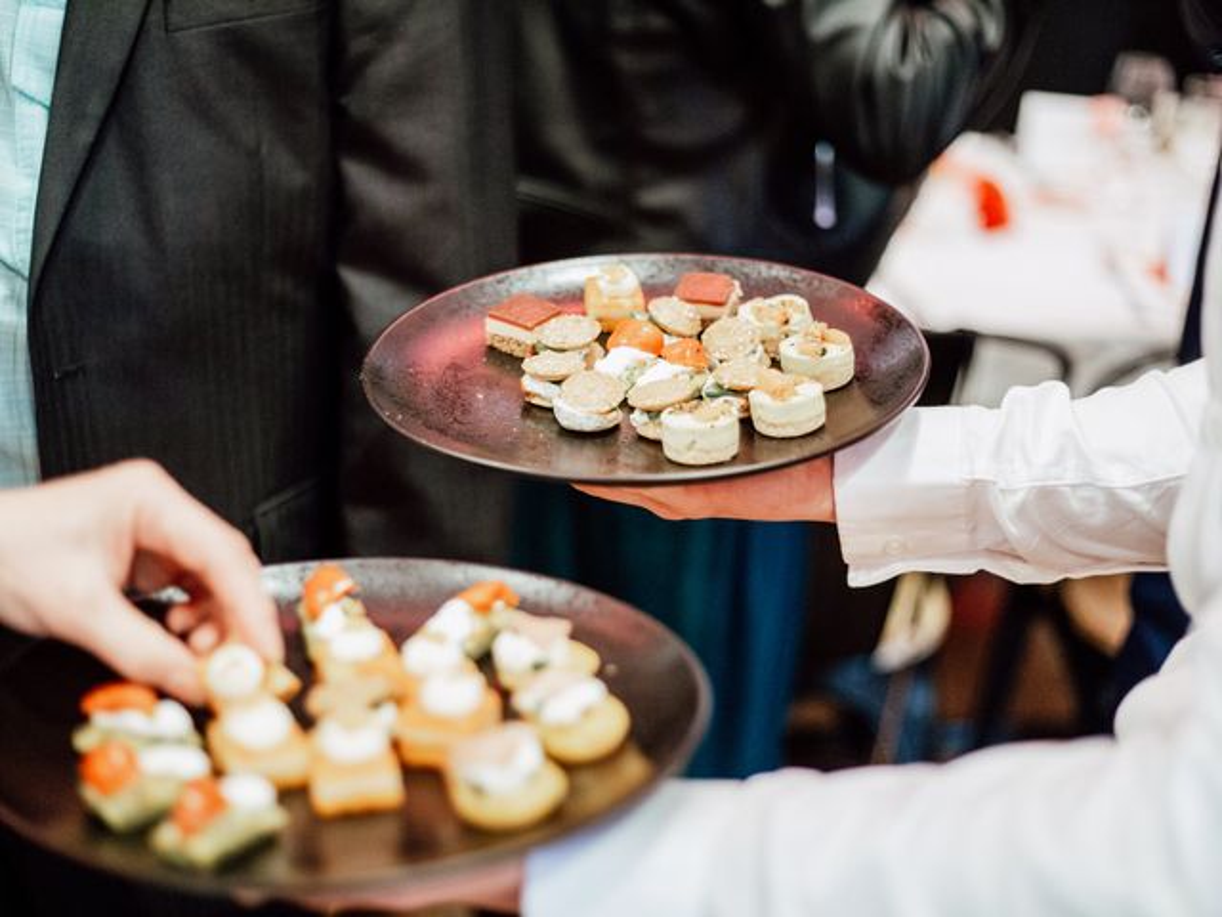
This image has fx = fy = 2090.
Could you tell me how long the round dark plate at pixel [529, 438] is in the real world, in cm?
30.0 cm
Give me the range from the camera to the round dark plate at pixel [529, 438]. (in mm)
1085 mm
